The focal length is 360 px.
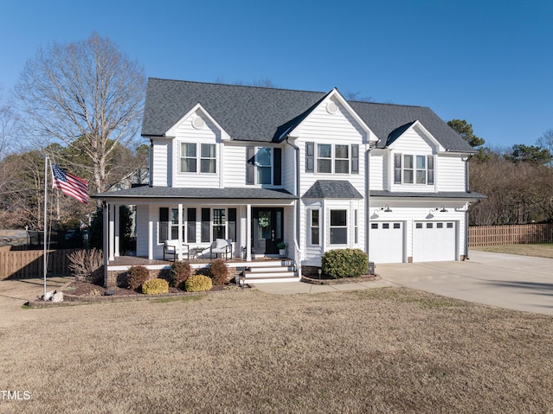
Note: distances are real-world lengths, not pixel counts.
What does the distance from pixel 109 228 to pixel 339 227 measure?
10.4m

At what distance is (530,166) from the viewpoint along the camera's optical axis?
38.3 meters

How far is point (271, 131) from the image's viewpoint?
17.0 metres

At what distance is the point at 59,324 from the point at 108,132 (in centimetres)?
2184

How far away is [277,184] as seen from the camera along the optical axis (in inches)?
660

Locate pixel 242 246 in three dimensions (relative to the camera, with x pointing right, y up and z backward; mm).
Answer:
(-1514, -1785, -16076)

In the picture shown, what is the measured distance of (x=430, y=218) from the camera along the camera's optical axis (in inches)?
740

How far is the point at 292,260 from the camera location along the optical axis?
601 inches

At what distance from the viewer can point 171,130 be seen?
15143 mm

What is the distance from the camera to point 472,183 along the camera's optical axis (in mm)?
33053

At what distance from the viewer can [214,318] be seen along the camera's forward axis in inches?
352

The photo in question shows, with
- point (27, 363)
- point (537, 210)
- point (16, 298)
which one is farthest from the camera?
point (537, 210)

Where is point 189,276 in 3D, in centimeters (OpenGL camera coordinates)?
(-319, -255, -1322)

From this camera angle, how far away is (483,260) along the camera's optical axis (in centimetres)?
1940

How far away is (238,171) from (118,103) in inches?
635

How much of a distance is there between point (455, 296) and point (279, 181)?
348 inches

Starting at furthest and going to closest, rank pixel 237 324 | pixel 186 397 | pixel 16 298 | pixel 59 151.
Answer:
pixel 59 151, pixel 16 298, pixel 237 324, pixel 186 397

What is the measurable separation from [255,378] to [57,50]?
2863 cm

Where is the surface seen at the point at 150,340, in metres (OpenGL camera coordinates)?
(-2.55, -2.71, -7.24)

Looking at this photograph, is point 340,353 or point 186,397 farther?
point 340,353

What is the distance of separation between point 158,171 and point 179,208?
7.74 feet

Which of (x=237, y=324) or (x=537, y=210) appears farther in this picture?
(x=537, y=210)

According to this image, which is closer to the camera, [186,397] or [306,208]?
[186,397]
